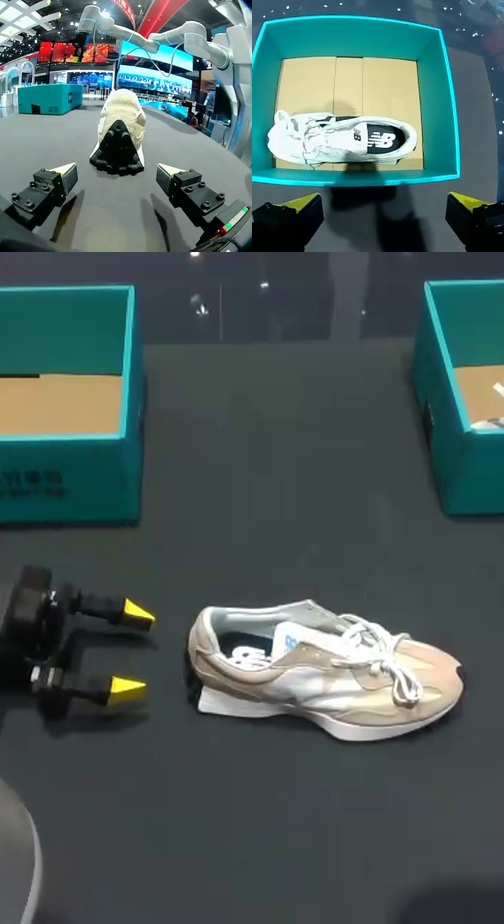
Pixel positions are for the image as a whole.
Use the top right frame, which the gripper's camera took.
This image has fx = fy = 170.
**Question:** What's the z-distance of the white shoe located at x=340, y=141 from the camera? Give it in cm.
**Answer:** 28.0

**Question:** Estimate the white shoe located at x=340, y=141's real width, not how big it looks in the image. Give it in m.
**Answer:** 0.075

